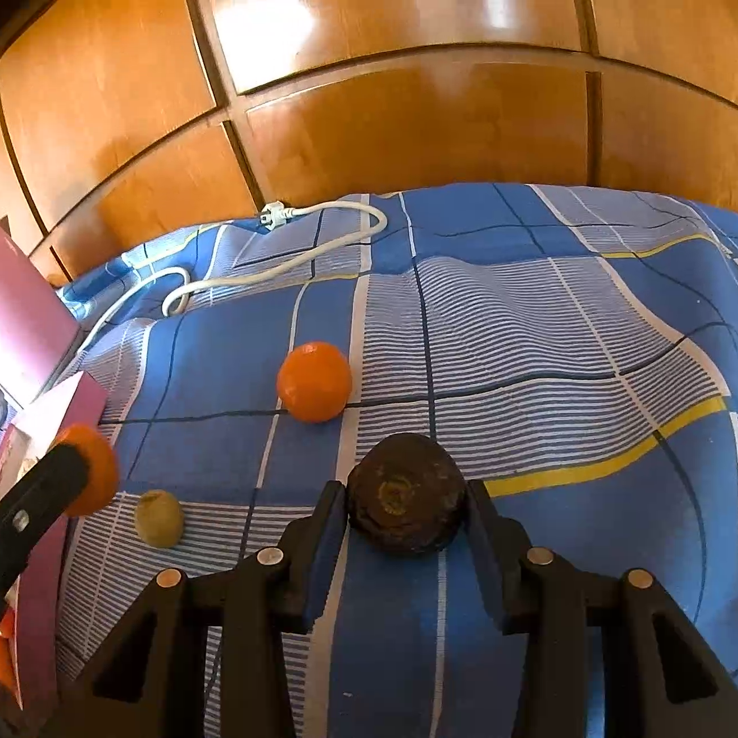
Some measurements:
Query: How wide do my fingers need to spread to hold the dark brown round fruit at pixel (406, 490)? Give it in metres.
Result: Somewhere near 0.039 m.
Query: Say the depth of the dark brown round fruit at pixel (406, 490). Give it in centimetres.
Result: Roughly 10.6 cm from the viewpoint.
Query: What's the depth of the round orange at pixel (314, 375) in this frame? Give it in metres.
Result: It's 0.147 m away.
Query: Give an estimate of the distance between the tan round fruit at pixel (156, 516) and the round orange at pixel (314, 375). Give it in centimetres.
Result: They're about 9.7 cm apart.
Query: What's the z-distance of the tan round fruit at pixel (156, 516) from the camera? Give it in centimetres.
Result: 11.7 cm.
